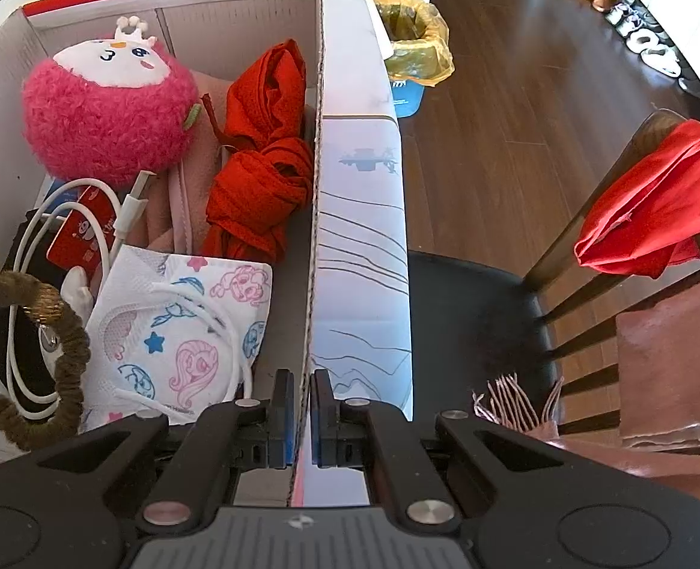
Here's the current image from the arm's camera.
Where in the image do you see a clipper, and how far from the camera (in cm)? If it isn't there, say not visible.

not visible

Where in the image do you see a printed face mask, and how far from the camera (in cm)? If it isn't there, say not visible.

[183, 328], 17.1cm

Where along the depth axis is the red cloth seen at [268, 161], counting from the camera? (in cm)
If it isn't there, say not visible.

19.0

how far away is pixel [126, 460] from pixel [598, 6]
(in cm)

245.0

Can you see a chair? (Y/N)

Y

